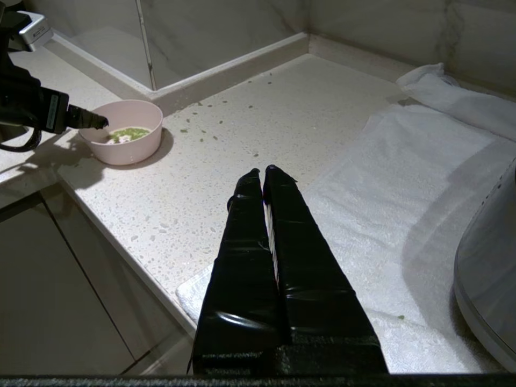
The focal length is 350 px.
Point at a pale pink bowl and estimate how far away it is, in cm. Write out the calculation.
Position in the image: (131, 112)
Edges: (79, 132), (161, 132)
Size in the image = 161 − 79 = 82 px
Actual size ≈ 11.8 cm
Depth = focal length × actual size ÷ size in the image = 350 × 11.8 ÷ 82 = 50.4 cm
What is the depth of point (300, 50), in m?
0.76
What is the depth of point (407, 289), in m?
0.34
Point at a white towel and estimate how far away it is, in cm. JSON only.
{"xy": [394, 202], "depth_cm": 42.7}
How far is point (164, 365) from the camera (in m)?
1.01
